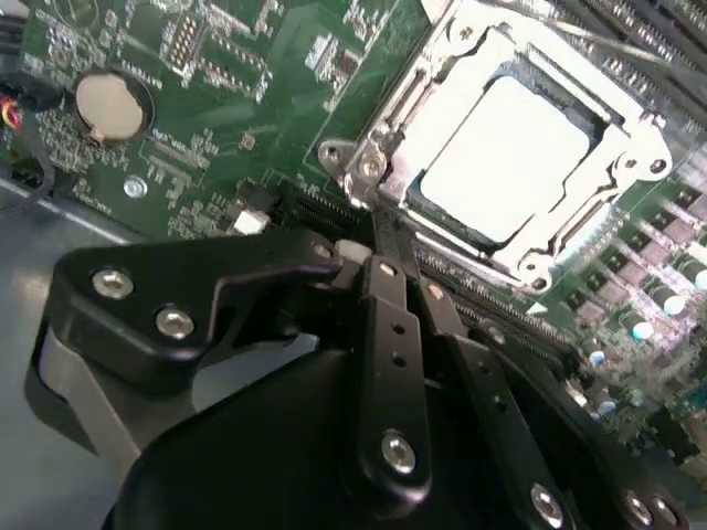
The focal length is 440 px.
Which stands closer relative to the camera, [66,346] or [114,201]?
[66,346]

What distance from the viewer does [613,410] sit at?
204 millimetres

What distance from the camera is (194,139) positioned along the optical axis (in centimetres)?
14.4

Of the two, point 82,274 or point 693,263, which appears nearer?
point 82,274

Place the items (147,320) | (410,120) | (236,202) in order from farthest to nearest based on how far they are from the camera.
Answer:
1. (236,202)
2. (410,120)
3. (147,320)

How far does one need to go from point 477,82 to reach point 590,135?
0.041 metres

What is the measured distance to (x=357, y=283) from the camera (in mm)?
115

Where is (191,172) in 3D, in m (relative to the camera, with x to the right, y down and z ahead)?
(-0.055, -0.031, 0.149)

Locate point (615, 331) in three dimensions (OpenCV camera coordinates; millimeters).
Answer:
(110, 29, 181)

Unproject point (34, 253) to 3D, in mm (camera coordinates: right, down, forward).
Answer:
(-97, -3, 133)

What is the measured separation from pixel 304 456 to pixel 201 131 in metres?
0.114

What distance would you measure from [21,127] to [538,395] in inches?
6.06

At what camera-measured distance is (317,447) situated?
66 mm

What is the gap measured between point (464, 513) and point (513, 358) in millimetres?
52

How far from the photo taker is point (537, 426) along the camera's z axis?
97mm

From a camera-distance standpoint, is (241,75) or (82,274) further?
(241,75)

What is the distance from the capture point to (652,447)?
0.680ft

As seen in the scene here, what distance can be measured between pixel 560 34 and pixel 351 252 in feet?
0.286

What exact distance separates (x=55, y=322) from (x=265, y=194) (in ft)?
0.250

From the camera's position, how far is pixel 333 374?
0.267 feet

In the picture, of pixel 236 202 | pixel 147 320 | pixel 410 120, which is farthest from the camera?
pixel 236 202

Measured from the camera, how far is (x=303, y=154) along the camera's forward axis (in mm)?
146

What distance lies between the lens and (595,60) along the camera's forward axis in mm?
129
